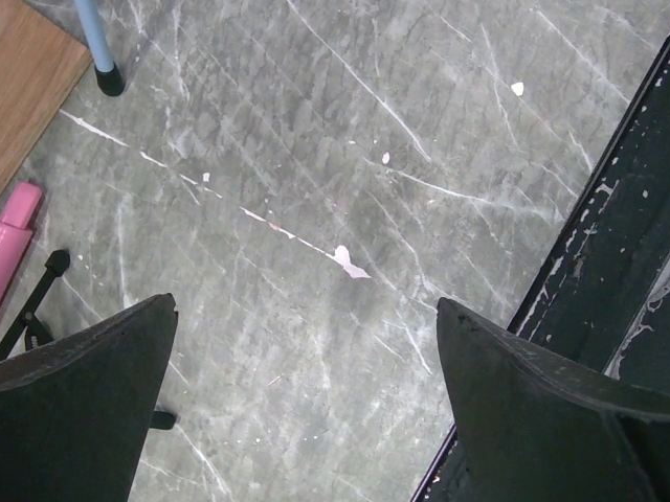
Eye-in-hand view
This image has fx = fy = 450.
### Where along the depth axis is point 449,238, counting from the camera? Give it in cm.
33.0cm

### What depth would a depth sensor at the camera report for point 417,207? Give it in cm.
33.5cm

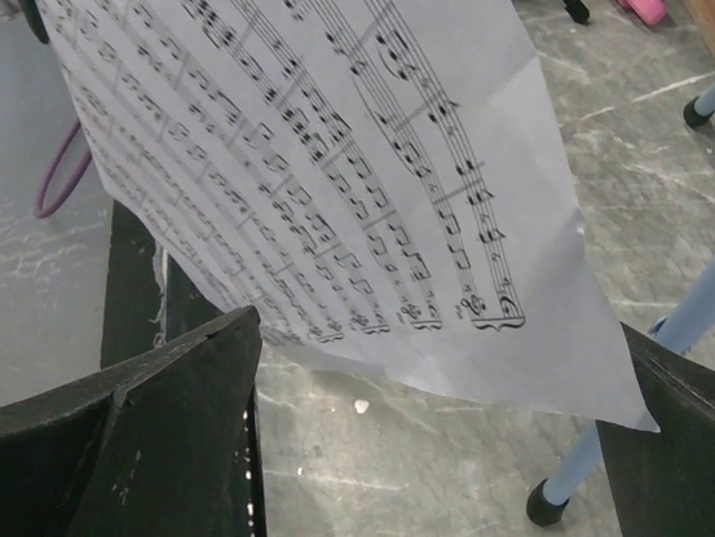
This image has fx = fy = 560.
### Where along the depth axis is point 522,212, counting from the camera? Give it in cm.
10.2cm

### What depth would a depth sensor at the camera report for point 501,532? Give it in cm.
30.8cm

